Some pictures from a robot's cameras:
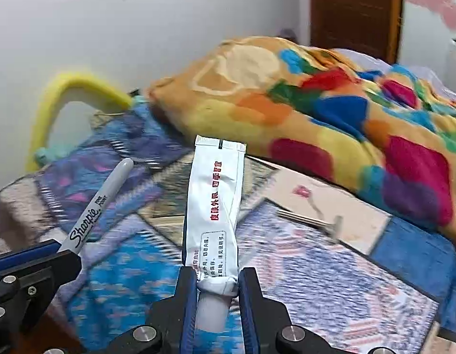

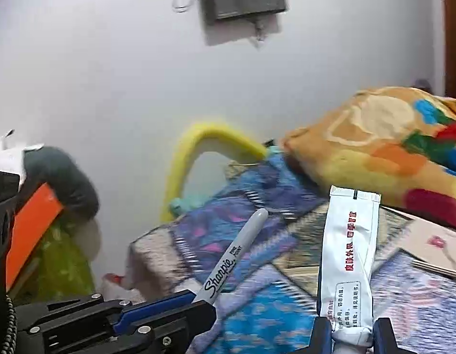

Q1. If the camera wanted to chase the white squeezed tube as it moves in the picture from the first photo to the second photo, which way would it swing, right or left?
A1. right

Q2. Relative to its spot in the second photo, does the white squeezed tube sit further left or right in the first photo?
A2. left

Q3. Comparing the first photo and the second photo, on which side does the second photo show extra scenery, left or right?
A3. left

